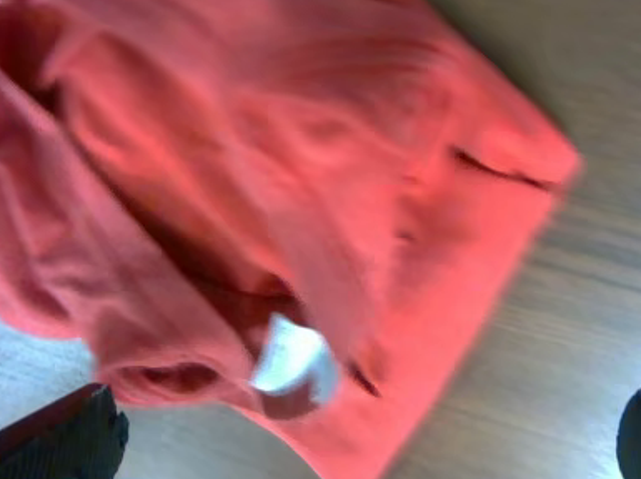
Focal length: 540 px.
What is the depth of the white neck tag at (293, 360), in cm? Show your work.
Physical span ≈ 2.9 cm
Opposite edges: (263, 350), (336, 375)
Span in the image = √((336 − 263)² + (375 − 350)²) = 77 px
Depth = focal length × physical span ÷ span in the image = 540 × 2.9 ÷ 77 = 20.3 cm
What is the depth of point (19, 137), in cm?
21.4
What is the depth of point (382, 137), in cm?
17.7
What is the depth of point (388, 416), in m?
0.237
